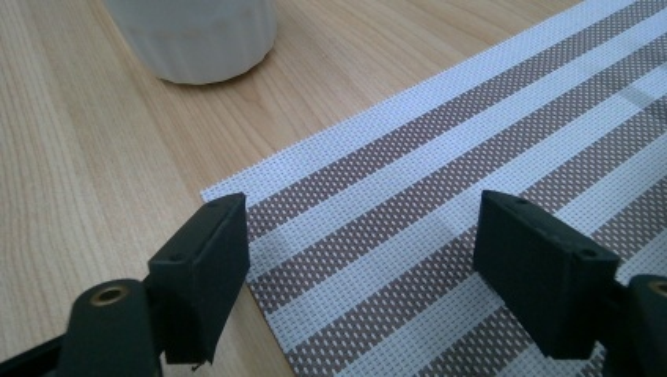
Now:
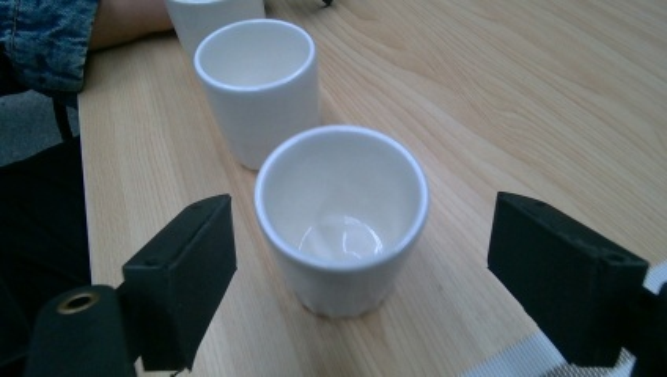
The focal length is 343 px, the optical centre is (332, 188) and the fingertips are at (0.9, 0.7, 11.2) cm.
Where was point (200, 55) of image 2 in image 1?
out of view
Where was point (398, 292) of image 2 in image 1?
[278, 65]
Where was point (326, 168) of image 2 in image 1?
out of view
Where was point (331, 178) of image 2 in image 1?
out of view
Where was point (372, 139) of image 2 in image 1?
out of view
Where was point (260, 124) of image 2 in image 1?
out of view
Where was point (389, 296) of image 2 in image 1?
[266, 65]
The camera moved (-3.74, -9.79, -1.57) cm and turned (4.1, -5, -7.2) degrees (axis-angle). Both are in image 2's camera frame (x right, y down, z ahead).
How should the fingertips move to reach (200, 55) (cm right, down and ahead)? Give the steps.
Match in image 1: out of view, so can't triangulate
Estimated depth ≈ 17.2 cm
Right of the camera = (x - centre x) · depth / focal length = (200 - 332) · 17.2 / 343 = -6.6 cm
Down from the camera = (y - centre y) · depth / focal length = (55 - 188) · 17.2 / 343 = -6.7 cm
From the fingertips = (right, down, depth) - fingertips = (-6.6, -6.7, 17.2) - (0.9, 0.7, 11.2) = (-7.5, -7.4, 6.0) cm
Would the fingertips close on that exact spot? no
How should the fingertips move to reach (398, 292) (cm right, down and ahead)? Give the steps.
Match in image 1: (278, 65)
Lens distortion: small
Without the rotation = (278, 65) rotated by (-4.1, 5, 7.2) degrees = (323, 89)
Shift in y = 89 - 292 = -203 px
Pixels from centre = 89 - 188 = -99 px
Depth = (focal length · move down - pixels from centre · move ahead) / shift = (343 · (-9.79) - (-99) · (-1.57)) / (-203) = (-3357.97 - 155.43) / (-203) = -3513.4 / (-203) = 17.3 cm
Right of the camera = (x - centre x) · depth / focal length = (398 - 332) · 17.3 / 343 = 3.3 cm
Down from the camera = (y - centre y) · depth / focal length = (292 - 188) · 17.3 / 343 = 5.2 cm
From the fingertips = (right, down, depth) - fingertips = (3.3, 5.2, 17.3) - (0.9, 0.7, 11.2) = (2.4, 4.5, 6.1) cm
Would the fingertips close on that exact spot? no
